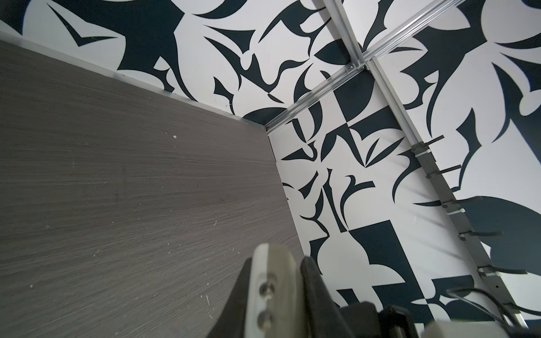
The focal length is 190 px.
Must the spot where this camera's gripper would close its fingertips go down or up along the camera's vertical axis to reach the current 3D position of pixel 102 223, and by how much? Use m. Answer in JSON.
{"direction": "down", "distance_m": 0.038}

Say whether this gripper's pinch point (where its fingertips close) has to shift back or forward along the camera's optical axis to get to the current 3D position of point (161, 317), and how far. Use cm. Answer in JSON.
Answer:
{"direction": "forward", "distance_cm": 20.3}

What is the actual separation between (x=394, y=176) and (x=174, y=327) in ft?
2.058

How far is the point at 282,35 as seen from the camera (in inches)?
18.91

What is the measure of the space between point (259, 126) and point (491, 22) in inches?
28.24

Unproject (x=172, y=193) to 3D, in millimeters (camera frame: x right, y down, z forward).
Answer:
(-216, 60, 387)

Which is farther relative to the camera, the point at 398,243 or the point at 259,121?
the point at 259,121

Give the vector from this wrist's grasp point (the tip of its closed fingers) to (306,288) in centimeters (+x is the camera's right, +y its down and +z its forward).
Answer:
(1.2, -0.7, -2.4)

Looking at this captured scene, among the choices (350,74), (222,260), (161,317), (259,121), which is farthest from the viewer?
(259,121)

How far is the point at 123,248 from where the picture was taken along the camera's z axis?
29.5 cm

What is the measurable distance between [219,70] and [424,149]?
0.592 meters

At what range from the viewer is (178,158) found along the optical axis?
0.429 metres

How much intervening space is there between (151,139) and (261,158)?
35.9 centimetres

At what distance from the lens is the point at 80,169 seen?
0.956 ft

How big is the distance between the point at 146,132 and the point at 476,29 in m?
0.848

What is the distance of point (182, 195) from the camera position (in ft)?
1.321

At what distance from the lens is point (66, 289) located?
238 millimetres

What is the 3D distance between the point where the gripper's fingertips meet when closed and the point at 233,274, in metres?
0.388

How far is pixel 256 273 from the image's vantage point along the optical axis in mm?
71

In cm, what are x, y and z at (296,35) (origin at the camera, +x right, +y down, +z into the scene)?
(5.0, -30.7, 49.3)

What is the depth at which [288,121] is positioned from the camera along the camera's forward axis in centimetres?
80.4

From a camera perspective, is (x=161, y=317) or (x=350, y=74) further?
(x=350, y=74)

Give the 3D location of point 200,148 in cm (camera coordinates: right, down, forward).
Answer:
(-19.8, -3.3, 48.9)

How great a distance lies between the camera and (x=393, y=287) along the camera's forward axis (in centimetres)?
56.4

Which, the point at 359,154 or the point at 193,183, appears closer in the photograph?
the point at 193,183

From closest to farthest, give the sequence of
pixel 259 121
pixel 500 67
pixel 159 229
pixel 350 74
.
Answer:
pixel 159 229 < pixel 500 67 < pixel 350 74 < pixel 259 121

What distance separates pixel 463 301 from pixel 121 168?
2.711 ft
